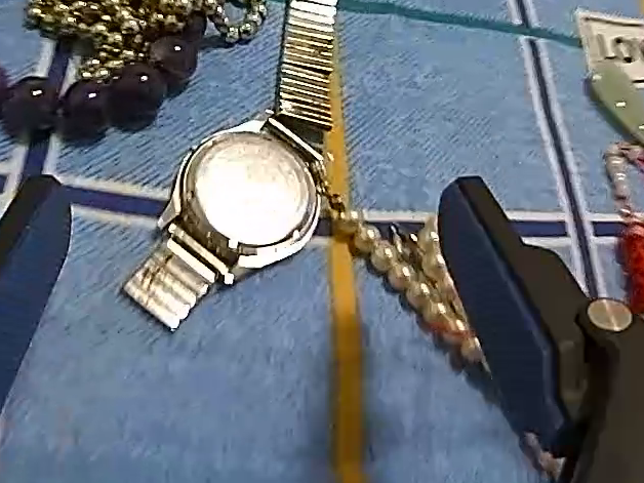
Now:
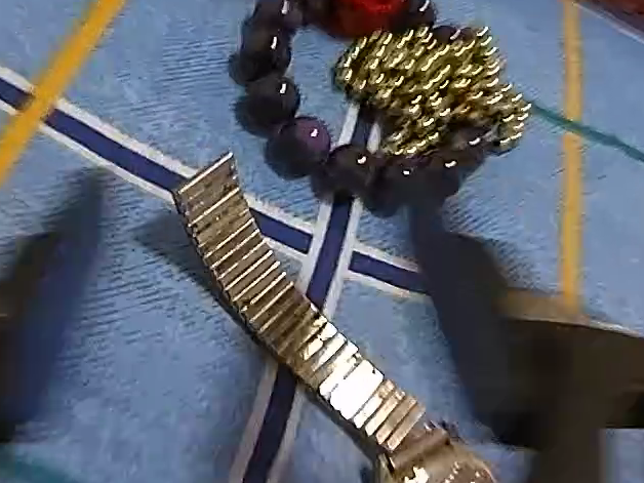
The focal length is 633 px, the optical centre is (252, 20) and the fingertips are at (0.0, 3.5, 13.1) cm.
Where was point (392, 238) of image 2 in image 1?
[99, 163]
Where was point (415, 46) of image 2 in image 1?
out of view
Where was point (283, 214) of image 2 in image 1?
out of view
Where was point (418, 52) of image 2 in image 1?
out of view
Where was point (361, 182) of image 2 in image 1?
[41, 113]
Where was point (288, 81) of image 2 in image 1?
out of view
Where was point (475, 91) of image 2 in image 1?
out of view
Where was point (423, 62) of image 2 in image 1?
out of view
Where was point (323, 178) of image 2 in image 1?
[7, 118]
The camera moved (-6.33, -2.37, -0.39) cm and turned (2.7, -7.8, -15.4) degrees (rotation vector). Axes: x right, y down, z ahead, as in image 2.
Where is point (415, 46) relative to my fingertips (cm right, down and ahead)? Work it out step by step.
In image 1: out of view, so can't triangulate
Depth by eye ≈ 18.8 cm
Right of the camera ≈ 5.0 cm
Down from the camera ≈ 0.8 cm
Offset = (right, down, depth) - fingertips = (5.0, 0.8, 18.8) - (0.0, 3.5, 13.1) = (5.0, -2.7, 5.7) cm
If I closed now, would that point be between the fingertips? no
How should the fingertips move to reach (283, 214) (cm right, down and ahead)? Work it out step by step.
In image 1: out of view, so can't triangulate
Depth by eye ≈ 15.1 cm
Right of the camera ≈ 0.8 cm
Down from the camera ≈ 4.8 cm
Offset = (right, down, depth) - fingertips = (0.8, 4.8, 15.1) - (0.0, 3.5, 13.1) = (0.8, 1.3, 2.0) cm
If I closed now, would that point be between the fingertips? no
